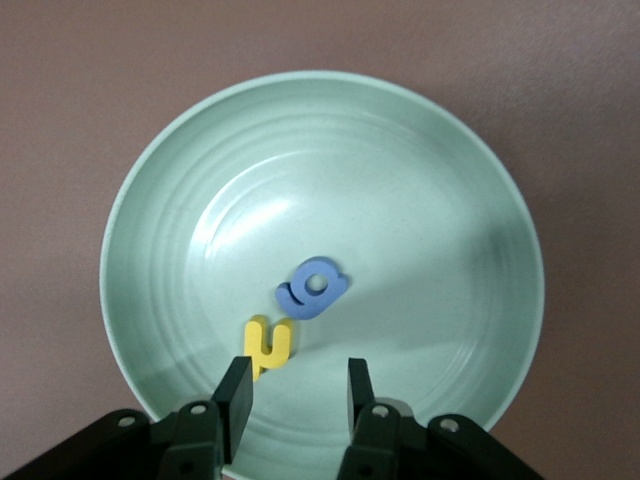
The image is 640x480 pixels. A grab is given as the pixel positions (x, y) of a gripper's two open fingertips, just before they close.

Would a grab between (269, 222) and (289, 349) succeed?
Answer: No

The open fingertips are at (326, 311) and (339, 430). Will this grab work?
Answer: No

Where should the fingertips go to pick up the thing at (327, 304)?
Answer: [[279, 254], [343, 319]]

